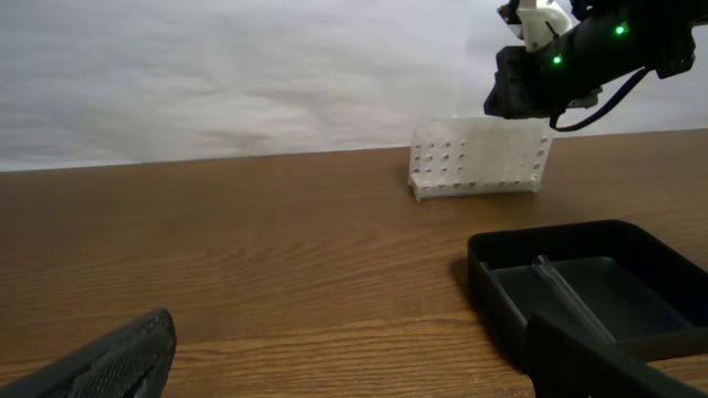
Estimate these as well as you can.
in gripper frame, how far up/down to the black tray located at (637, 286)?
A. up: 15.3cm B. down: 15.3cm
B
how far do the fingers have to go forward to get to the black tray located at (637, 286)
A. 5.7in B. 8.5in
B
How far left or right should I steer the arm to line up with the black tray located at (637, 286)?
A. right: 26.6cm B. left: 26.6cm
A
